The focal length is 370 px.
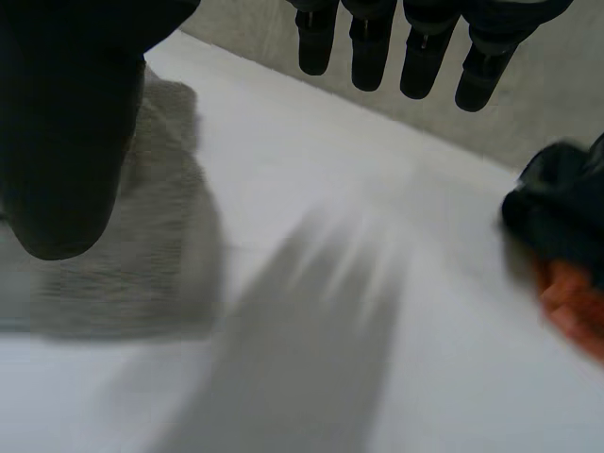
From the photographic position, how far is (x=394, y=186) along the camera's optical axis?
1.344ft

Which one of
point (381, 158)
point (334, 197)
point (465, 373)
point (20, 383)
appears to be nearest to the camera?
point (20, 383)

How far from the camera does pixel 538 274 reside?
0.327 meters

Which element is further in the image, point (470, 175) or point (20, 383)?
point (470, 175)

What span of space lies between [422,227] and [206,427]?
0.261 meters

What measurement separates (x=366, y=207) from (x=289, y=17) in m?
0.462

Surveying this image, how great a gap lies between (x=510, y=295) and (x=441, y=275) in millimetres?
61

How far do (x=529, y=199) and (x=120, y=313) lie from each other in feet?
1.074

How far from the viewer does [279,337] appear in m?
0.204

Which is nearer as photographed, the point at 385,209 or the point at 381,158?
the point at 385,209

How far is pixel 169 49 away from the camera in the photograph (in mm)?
601

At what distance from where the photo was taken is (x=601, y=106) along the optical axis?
1.774 feet

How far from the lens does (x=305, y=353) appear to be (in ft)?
0.656

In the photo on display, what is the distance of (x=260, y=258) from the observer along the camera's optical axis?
0.822 ft

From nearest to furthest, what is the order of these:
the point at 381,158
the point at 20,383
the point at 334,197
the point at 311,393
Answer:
the point at 20,383
the point at 311,393
the point at 334,197
the point at 381,158

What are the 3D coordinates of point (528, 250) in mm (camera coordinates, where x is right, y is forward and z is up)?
(233, 376, -28)

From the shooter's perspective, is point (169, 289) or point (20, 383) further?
point (169, 289)

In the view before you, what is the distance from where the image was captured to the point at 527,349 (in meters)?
0.254

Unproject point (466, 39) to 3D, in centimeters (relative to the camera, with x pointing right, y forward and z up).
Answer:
(25.7, 56.4, 28.2)

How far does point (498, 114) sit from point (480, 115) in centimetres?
2.6

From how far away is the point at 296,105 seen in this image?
551 mm

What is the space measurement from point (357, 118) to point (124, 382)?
1.720ft

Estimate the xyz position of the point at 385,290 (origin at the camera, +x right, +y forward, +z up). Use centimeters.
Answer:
(6.1, 26.1, -4.7)
